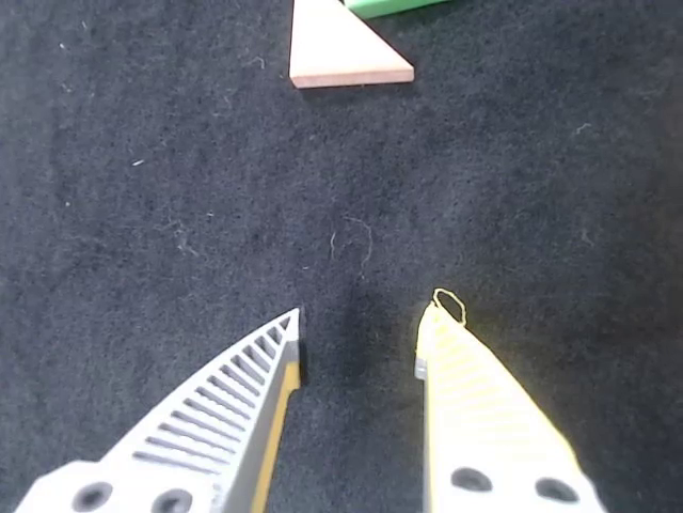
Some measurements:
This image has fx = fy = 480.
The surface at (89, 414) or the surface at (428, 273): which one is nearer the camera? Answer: surface at (428, 273)
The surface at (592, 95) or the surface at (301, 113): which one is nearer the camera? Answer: surface at (592, 95)
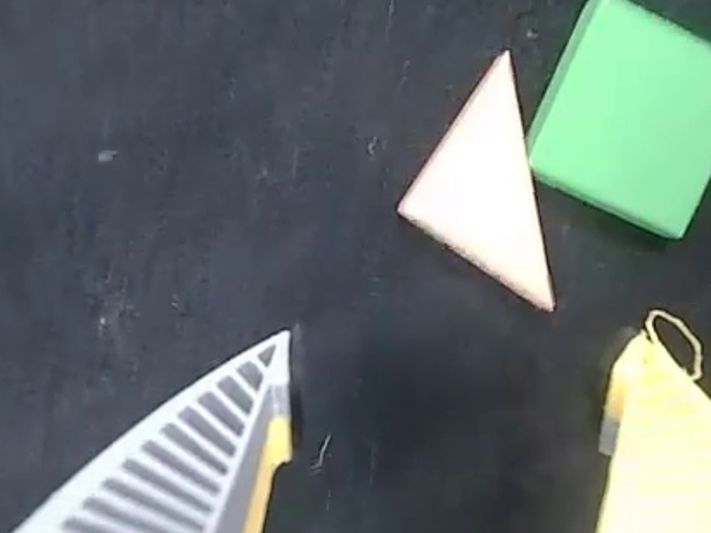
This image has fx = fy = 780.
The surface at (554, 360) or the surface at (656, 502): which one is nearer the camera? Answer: surface at (656, 502)
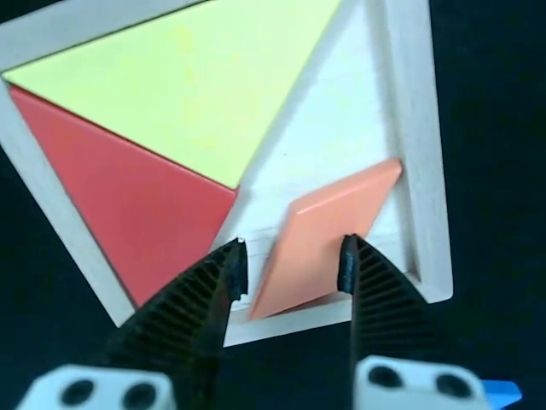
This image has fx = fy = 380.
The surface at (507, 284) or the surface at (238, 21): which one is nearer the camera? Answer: surface at (238, 21)
